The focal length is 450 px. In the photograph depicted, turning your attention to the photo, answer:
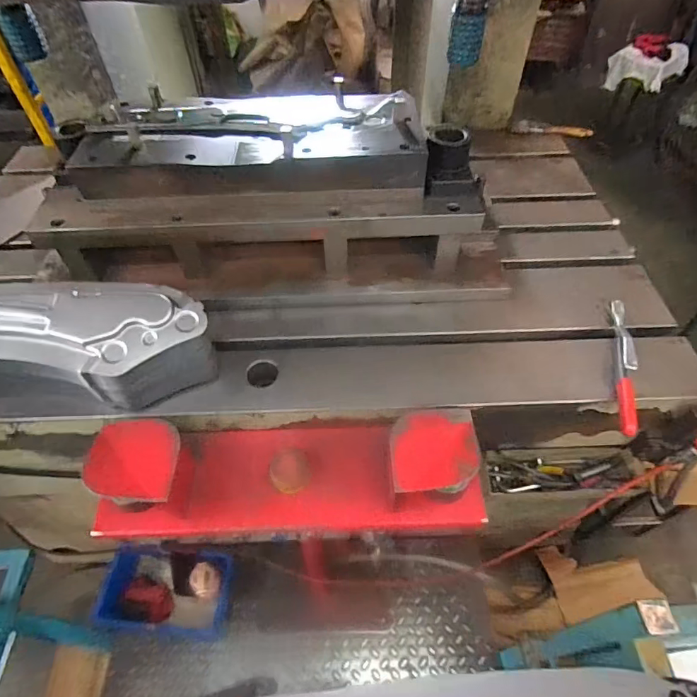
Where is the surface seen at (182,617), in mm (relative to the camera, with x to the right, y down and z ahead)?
(-469, 758, 1263)

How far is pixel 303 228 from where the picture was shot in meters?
0.76

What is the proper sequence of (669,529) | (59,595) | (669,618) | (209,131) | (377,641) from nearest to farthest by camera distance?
(669,618) → (209,131) → (377,641) → (669,529) → (59,595)

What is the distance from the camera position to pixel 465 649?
118.3cm

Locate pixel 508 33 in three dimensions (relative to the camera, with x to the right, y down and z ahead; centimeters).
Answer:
(36.8, -72.3, 102.9)

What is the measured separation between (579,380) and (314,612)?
38.83 inches

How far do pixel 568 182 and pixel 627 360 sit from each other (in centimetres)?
53.9

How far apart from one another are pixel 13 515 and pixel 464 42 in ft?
4.65

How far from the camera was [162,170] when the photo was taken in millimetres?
709

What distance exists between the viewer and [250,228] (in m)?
0.77

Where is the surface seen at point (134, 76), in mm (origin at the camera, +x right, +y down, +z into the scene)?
(-569, -723, 1191)

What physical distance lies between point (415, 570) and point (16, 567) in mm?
967

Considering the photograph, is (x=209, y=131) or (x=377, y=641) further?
(x=377, y=641)

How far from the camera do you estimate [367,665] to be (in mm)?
1153

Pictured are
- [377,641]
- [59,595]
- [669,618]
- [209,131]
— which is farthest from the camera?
[59,595]

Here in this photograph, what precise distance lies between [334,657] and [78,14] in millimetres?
1626

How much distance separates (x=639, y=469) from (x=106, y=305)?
99.0 centimetres

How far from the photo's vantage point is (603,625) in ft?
2.14

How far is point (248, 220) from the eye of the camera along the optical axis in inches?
29.80

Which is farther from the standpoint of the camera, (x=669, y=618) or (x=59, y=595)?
(x=59, y=595)

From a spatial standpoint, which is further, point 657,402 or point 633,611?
point 657,402

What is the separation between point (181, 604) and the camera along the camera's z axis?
127.7cm

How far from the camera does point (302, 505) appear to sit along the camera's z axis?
2.242 ft
